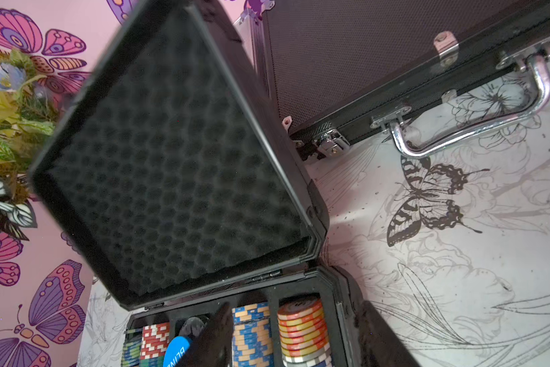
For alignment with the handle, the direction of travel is right.
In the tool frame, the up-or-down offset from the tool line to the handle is 9.0cm up.
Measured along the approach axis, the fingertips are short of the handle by 11.2cm.
